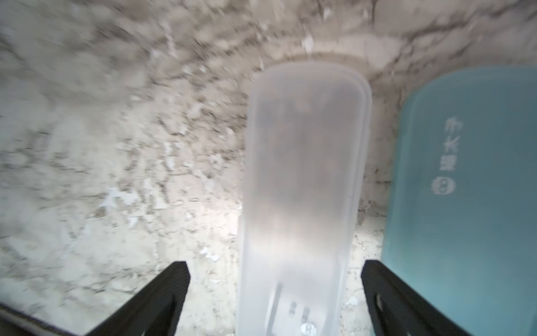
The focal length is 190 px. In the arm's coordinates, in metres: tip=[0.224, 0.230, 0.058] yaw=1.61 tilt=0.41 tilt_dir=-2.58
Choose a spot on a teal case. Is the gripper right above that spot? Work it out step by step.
Teal case: at (459, 250)
Going straight down, the gripper lands at: (285, 229)
Gap right in the image ≈ 0.108 m
Gap up in the image ≈ 0.003 m
Image right, in the arm's axes = (cos(yaw), sin(yaw)) = (cos(1.61), sin(1.61)) = (-0.039, 0.999)
Image up, in the arm's axes = (-sin(yaw), cos(yaw)) = (-0.999, -0.039)
Move = gap right × image right + gap up × image up = 0.108 × (-0.039, 0.999) + 0.003 × (-0.999, -0.039) = (-0.007, 0.108) m
Target = tip + move = (0.224, 0.230) + (-0.007, 0.108) = (0.217, 0.338) m
Distance to move = √((-0.007)² + 0.108²) = 0.108 m
Lined up (within 0.02 m)? 0.108 ≥ 0.02, so no
